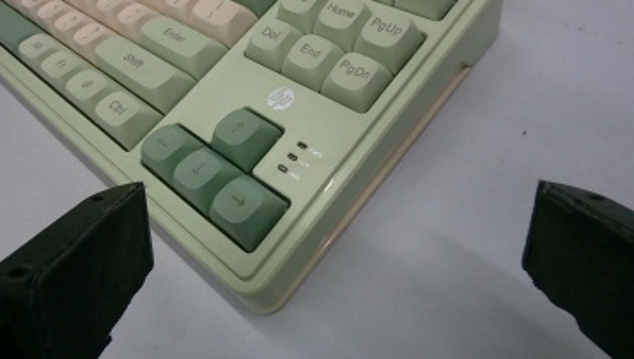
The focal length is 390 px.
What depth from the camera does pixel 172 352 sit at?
0.123 metres

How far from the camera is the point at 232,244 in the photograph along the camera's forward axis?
0.369ft

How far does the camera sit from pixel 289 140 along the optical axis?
126mm

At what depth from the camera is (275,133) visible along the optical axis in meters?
0.128

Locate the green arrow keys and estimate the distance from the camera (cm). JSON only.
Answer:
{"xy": [213, 163], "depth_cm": 12.0}

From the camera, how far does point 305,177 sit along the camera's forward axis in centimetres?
11.9

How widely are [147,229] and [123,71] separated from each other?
9.1cm

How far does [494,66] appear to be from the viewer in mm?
160

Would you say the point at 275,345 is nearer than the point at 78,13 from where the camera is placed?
Yes

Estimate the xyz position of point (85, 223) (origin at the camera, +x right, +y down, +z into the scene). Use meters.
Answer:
(-0.042, 0.008, 0.068)

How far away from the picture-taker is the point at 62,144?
174mm

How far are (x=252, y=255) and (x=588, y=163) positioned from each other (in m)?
0.116

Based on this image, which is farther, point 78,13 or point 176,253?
point 78,13

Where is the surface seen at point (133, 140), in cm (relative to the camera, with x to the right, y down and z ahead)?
(-6.8, -1.4, 13.9)

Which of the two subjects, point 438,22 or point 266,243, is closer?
point 266,243

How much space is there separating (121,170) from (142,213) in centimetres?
6.0

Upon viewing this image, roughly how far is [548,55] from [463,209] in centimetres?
8.0

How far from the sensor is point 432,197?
0.446 feet
